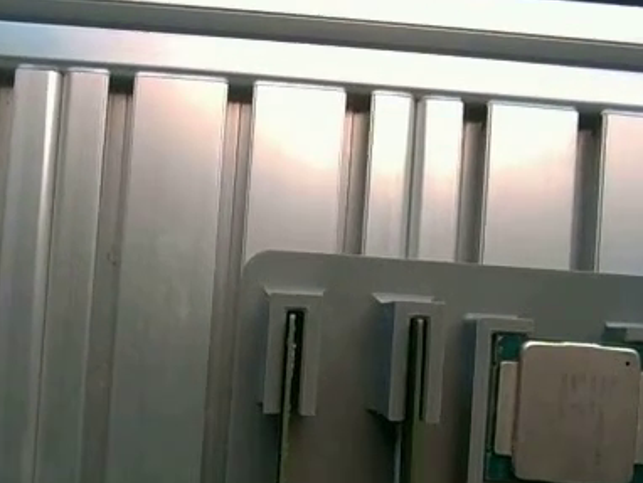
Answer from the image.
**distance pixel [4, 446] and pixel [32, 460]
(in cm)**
1.0 centimetres or so.

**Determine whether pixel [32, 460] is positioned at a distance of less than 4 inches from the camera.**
no

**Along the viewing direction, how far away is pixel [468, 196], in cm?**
That's 23.3 centimetres.

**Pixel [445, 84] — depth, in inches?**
9.2 inches from the camera.

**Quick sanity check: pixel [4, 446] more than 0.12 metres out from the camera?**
yes

